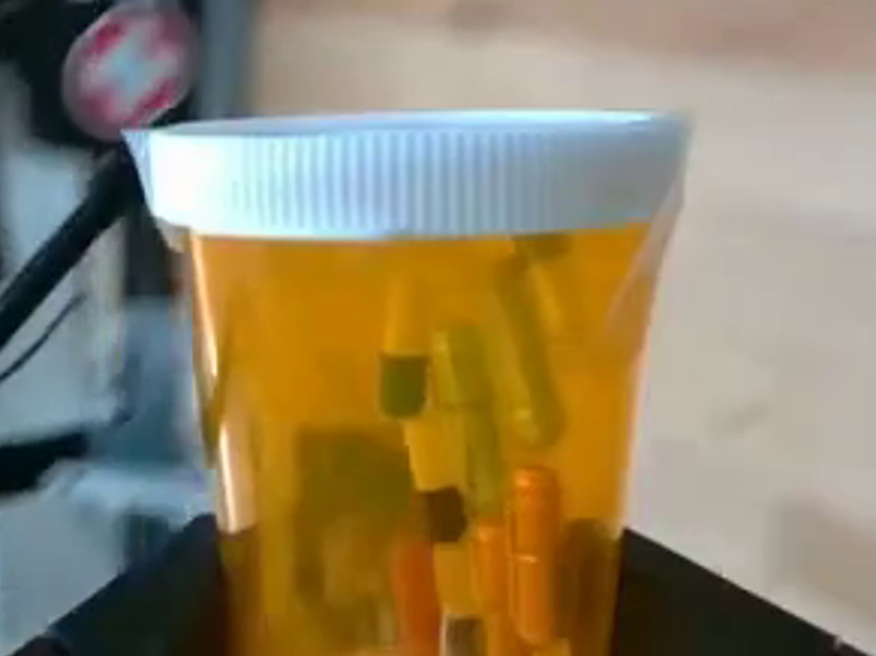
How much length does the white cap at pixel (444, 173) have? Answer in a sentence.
Measured end to end, the white cap at pixel (444, 173) is approximately 0.05 m.
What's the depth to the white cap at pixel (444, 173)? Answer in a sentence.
The depth of the white cap at pixel (444, 173) is 0.07 m.
